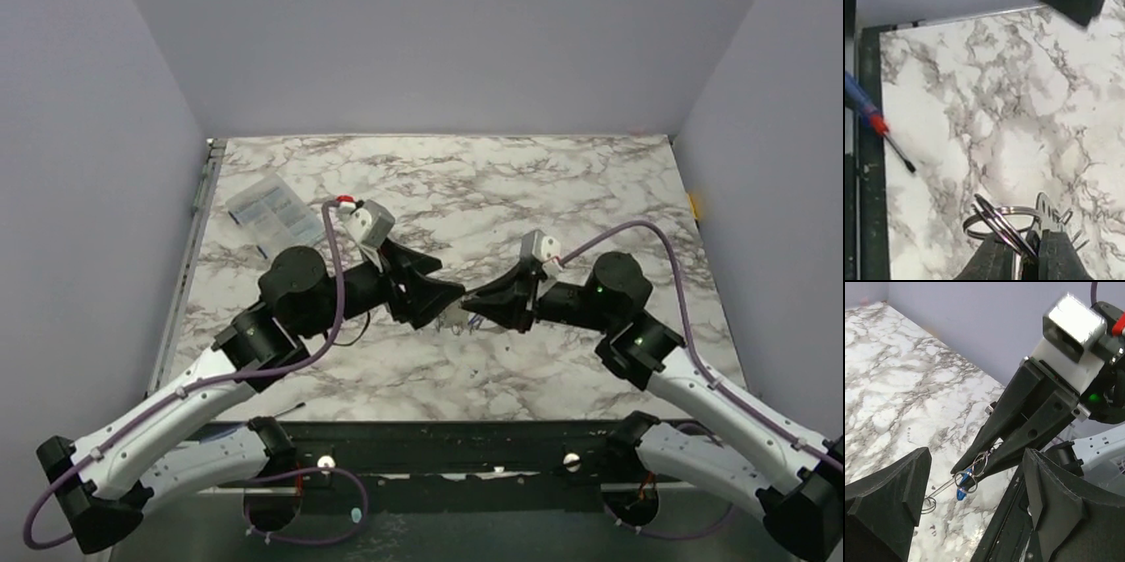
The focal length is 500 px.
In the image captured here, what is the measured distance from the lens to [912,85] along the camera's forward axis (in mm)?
632

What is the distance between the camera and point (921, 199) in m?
0.508

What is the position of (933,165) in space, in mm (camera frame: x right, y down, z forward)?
(-53, 28, 537)

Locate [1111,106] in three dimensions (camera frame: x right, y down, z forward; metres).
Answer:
(0.146, -0.039, 0.568)

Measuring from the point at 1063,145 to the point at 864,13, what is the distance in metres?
0.389

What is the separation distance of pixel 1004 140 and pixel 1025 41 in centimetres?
18.0

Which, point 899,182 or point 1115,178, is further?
point 899,182

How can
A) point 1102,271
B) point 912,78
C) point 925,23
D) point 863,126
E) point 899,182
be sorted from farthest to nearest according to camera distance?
point 925,23 → point 912,78 → point 863,126 → point 899,182 → point 1102,271

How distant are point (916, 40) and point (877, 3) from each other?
0.336 ft

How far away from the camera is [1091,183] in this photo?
0.494m

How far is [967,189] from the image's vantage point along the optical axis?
1.674 ft

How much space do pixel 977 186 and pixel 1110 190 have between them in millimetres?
134

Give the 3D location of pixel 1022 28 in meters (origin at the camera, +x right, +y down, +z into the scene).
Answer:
(0.052, -0.151, 0.691)

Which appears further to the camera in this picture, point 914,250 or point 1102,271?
point 914,250

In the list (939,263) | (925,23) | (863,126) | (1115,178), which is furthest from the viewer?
(925,23)

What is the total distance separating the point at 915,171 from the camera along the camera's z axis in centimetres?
52.9

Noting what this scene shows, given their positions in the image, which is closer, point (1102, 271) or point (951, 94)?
point (1102, 271)

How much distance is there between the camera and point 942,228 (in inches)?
18.91

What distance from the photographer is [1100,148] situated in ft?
1.723

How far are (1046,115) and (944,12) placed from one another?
291 mm

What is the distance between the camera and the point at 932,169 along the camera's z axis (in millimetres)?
534

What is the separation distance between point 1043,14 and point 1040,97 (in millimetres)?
172

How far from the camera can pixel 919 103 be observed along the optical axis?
608 mm
